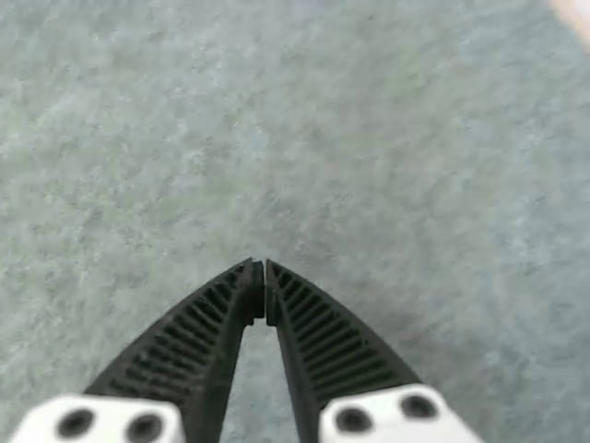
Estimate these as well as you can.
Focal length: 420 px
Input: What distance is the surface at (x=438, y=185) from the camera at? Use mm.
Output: 189 mm
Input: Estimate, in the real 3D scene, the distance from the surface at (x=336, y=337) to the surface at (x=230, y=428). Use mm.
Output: 83 mm
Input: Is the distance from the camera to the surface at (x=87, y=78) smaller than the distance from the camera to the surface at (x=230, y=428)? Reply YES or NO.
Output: NO
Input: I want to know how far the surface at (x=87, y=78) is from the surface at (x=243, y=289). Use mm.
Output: 133 mm
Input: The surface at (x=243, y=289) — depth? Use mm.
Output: 118 mm
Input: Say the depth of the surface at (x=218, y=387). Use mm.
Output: 95 mm
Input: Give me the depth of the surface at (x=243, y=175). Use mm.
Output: 182 mm
